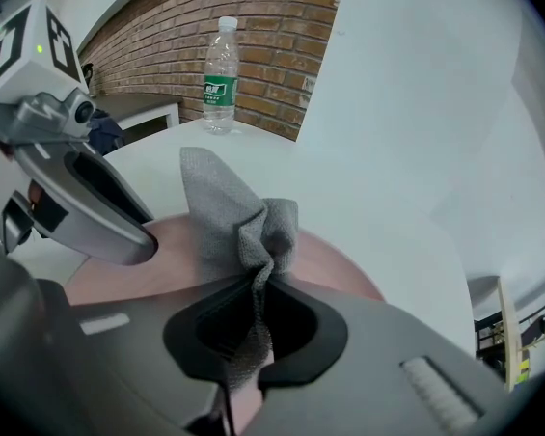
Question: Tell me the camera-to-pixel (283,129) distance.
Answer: In this image, the depth of pixel (283,129) is roughly 493 millimetres.

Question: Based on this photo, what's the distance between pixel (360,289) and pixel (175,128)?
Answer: Measured point to point, pixel (360,289) and pixel (175,128) are 422 millimetres apart.

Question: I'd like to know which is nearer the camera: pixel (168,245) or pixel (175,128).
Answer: Comparing pixel (168,245) with pixel (175,128), the nearer to the camera is pixel (168,245).

